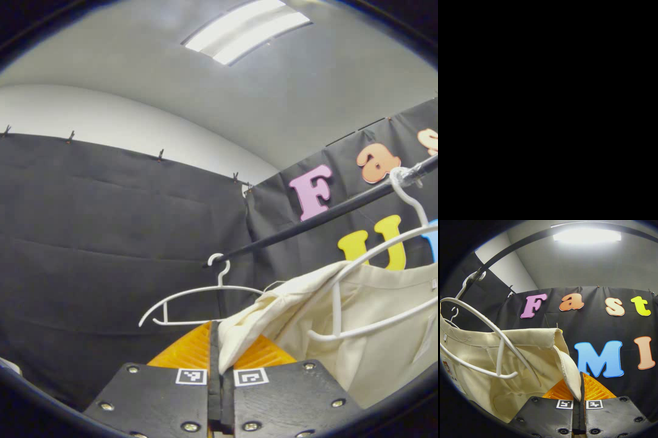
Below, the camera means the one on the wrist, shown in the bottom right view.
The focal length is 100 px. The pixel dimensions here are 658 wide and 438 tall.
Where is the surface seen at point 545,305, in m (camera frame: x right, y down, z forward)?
(-0.040, -0.261, 0.939)

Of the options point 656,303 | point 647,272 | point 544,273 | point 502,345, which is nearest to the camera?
point 502,345

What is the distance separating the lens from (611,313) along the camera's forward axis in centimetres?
64.5

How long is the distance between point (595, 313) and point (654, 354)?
1.992 feet

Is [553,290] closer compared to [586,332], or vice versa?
[586,332]

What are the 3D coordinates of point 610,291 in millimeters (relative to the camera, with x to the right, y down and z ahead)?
(595, -453, 765)

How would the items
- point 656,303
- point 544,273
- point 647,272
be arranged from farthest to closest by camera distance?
point 544,273 > point 647,272 > point 656,303

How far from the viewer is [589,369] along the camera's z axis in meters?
0.526

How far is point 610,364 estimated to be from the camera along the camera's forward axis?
0.477 metres

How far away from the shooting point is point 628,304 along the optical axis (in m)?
0.616

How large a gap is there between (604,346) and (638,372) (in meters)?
0.333

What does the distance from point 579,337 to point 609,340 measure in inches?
8.62

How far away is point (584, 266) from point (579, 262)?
6.47 inches

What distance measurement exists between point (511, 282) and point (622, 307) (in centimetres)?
235.3

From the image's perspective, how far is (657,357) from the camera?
316 millimetres

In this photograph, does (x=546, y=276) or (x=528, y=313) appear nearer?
(x=528, y=313)

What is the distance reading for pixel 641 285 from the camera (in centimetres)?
144.8

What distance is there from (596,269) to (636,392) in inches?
104.19

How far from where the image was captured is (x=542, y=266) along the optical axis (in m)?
2.094

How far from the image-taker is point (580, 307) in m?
0.778

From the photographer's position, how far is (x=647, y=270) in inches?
37.60

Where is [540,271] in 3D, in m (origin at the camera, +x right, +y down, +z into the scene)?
(-0.391, -1.786, 2.301)

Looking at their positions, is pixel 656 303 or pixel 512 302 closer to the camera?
pixel 656 303
